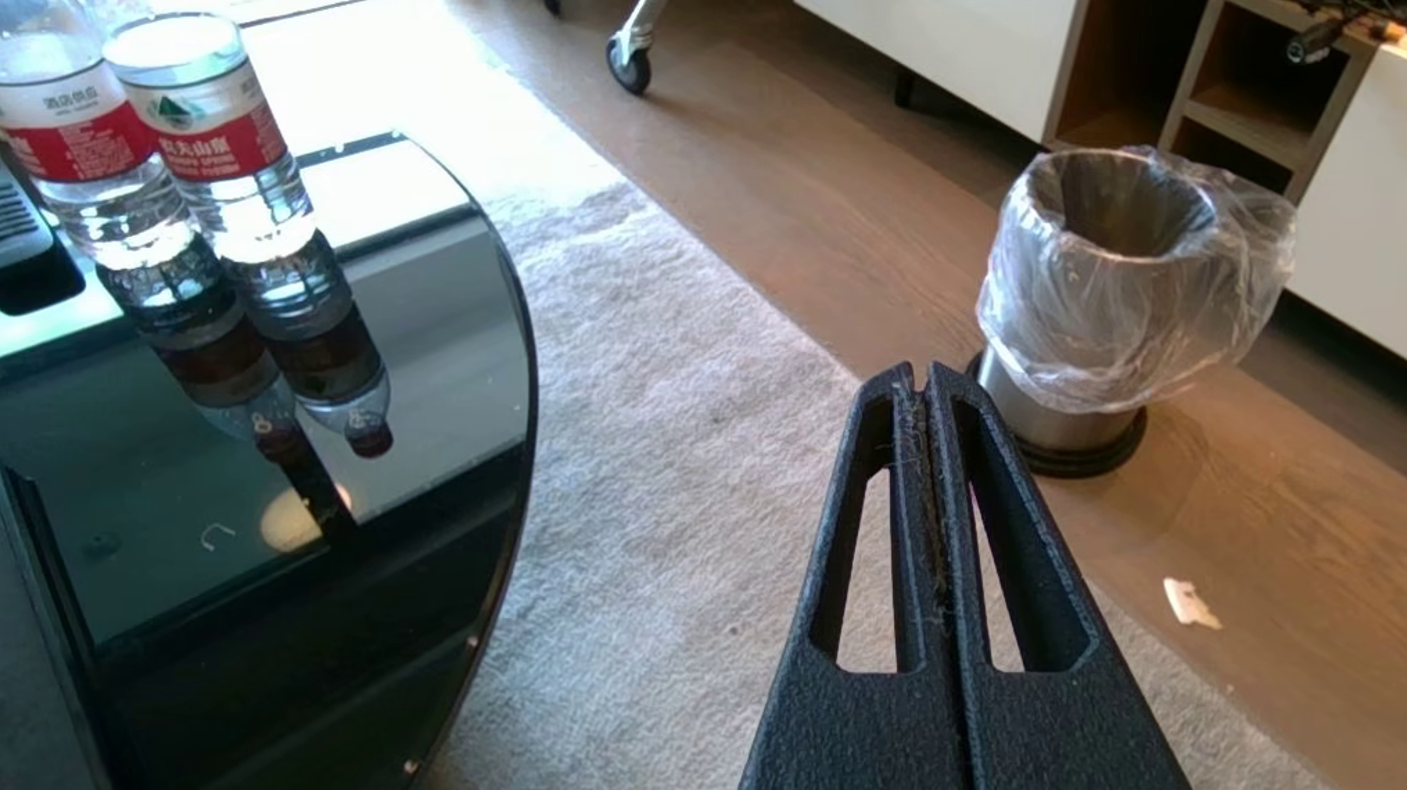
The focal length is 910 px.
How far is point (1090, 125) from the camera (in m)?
1.335
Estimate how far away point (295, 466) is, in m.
0.433
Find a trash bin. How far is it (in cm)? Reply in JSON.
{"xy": [1124, 277], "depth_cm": 84.2}
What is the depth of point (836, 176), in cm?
147.0
